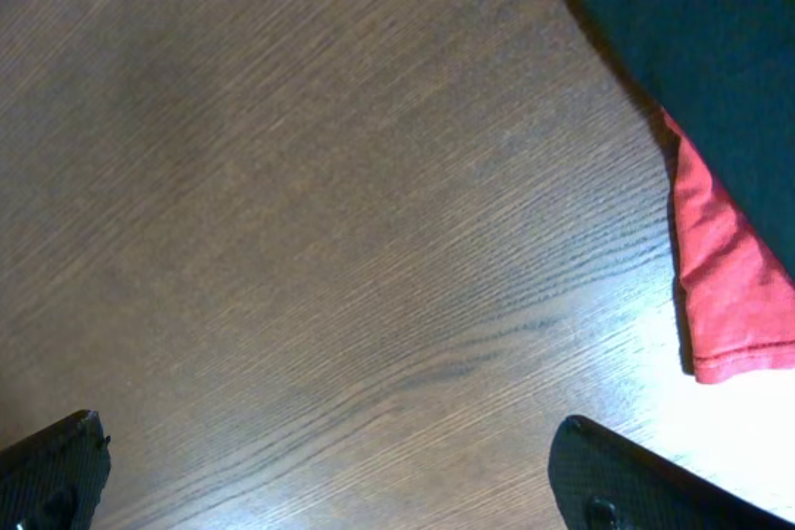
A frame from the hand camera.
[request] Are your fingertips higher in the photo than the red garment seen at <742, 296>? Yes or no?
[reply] No
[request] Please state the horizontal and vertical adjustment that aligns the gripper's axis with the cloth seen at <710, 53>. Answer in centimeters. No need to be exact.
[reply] 16 cm to the right, 7 cm up
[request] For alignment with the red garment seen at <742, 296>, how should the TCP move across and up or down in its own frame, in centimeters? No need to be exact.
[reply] 20 cm to the right, 4 cm down
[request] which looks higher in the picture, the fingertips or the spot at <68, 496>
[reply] The fingertips
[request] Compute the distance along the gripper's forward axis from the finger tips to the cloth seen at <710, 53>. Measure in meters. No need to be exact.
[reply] 0.15 m
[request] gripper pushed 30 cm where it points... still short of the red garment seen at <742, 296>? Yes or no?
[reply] No
